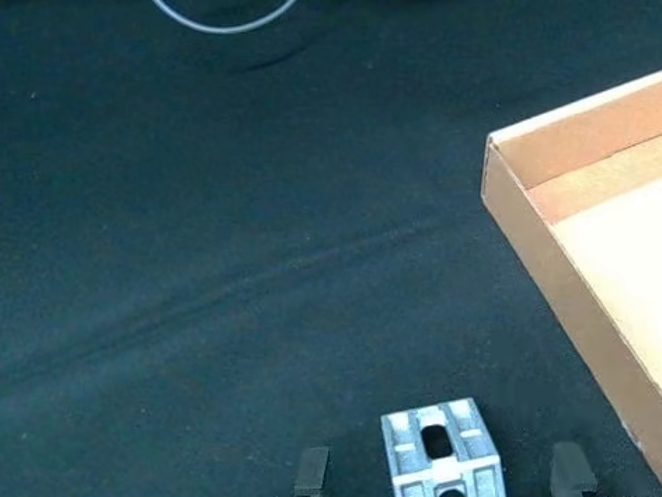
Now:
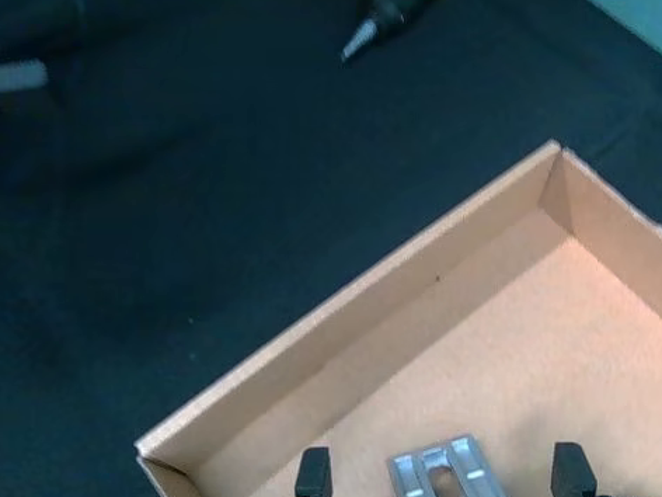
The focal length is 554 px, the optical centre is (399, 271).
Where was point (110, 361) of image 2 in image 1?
[431, 118]
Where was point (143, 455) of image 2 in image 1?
[495, 143]
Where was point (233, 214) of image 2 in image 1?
[537, 39]
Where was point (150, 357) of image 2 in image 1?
[464, 122]
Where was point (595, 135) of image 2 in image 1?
out of view
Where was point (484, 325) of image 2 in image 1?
out of view
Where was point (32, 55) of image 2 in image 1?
out of view
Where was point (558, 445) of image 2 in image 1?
on the gripper
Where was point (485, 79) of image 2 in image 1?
out of view
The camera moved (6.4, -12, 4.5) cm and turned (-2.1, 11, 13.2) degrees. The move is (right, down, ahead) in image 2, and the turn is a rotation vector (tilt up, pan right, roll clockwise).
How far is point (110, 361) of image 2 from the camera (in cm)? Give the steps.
Match in image 1: (431, 118)
Lens distortion: small
With the camera's turn undone = (431, 118) rotated by (2.1, -11, -13.2) degrees = (286, 103)
Parallax in y = 103 - 361 = -258 px
Pixels from centre = 103 - 271 = -168 px
Depth = (focal length · move down - pixels from centre · move ahead) / parallax = (554 · (-12) - (-168) · 4.5) / (-258) = (-6648 - (-756)) / (-258) = -5892 / (-258) = 22.8 cm
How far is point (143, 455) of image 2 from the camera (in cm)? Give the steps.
Match in image 1: (495, 143)
Lens distortion: small
With the camera's turn undone = (495, 143) rotated by (2.1, -11, -13.2) degrees = (355, 116)
Parallax in y = 116 - 455 = -339 px
Pixels from centre = 116 - 271 = -155 px
Depth = (focal length · move down - pixels from centre · move ahead) / parallax = (554 · (-12) - (-155) · 4.5) / (-339) = (-6648 - (-697.5)) / (-339) = -5950.5 / (-339) = 17.6 cm
